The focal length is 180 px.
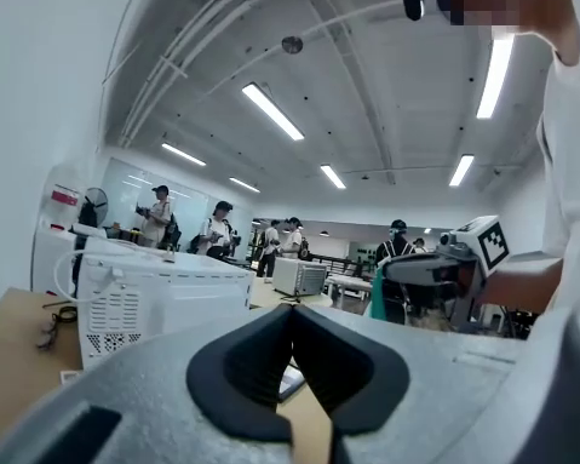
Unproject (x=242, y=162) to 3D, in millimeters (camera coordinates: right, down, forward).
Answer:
(-1650, -2383, 5940)

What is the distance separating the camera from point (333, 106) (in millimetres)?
2806

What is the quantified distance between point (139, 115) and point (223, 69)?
1.78m

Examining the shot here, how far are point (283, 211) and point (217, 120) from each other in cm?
369.3

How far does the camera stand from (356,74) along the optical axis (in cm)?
187.5

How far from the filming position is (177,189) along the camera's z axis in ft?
16.23

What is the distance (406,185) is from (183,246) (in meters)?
6.93

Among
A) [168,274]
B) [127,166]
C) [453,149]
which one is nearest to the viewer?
[168,274]

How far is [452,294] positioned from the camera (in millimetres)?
206

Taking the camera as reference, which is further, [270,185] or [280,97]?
[270,185]

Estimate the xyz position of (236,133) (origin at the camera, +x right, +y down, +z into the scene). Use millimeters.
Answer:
(-1413, -2562, 4287)

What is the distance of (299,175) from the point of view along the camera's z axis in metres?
6.09

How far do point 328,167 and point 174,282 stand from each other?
12.304 ft

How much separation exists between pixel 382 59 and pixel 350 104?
1.07 metres

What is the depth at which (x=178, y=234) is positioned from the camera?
4.53 metres

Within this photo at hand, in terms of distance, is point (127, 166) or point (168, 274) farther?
point (127, 166)

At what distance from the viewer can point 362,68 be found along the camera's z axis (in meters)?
1.70

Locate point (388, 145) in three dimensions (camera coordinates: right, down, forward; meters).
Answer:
(2.110, -1.814, 3.365)

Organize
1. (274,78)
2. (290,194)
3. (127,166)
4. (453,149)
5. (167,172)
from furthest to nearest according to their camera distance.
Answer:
(290,194), (167,172), (127,166), (453,149), (274,78)

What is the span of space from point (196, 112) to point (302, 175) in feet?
12.37

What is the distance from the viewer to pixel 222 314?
18.51 inches

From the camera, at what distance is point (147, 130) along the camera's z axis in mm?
3983

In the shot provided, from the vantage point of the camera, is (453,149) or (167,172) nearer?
(453,149)
